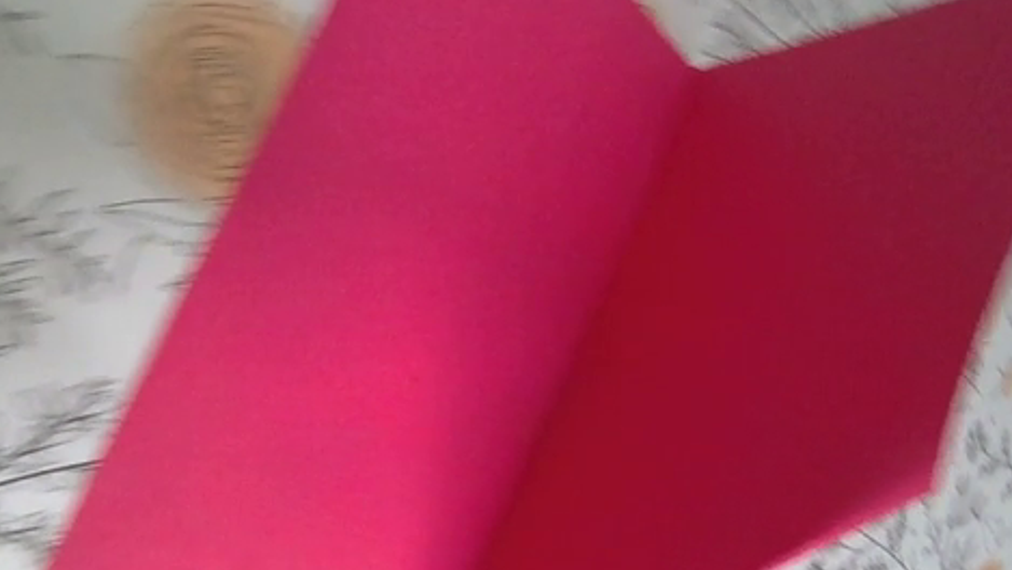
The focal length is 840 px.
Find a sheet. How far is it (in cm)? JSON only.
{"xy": [510, 324], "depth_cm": 19.9}
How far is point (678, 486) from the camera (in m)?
0.17
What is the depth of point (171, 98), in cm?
14.8
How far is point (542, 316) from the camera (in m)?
0.20
